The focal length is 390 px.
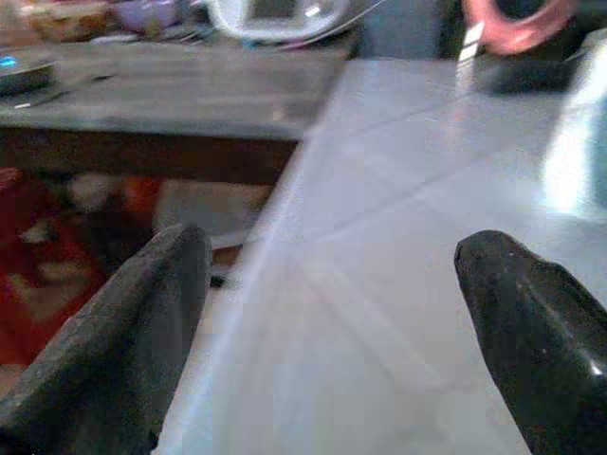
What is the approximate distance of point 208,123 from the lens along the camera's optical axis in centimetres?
41.8

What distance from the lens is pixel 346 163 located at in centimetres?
32.8

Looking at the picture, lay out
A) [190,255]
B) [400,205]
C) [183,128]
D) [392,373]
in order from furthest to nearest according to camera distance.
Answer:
[183,128], [400,205], [392,373], [190,255]

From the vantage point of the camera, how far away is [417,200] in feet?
0.905

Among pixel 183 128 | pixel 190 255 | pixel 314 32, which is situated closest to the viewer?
pixel 190 255

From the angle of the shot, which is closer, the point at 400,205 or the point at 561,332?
the point at 561,332

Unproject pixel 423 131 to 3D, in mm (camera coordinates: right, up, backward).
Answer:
(121, 93, -388)

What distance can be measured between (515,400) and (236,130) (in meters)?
0.380

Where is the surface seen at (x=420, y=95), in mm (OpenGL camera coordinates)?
(148, 163, -487)

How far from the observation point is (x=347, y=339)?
17.3 cm

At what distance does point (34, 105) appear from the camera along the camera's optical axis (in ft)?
1.508

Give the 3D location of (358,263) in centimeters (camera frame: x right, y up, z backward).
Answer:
(3.1, -2.3, -21.8)

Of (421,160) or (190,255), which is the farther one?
(421,160)

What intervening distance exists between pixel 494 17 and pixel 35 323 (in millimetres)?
1097

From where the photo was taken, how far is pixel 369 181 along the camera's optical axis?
301 millimetres

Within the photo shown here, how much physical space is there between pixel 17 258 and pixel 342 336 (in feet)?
3.258

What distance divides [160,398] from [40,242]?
107.8cm

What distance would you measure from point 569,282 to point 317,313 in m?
0.129

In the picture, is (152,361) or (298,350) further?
(298,350)

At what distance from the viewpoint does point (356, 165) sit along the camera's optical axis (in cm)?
32.6

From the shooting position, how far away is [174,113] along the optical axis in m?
0.437

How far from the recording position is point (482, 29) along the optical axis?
567 millimetres

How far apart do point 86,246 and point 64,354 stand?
3.563 feet
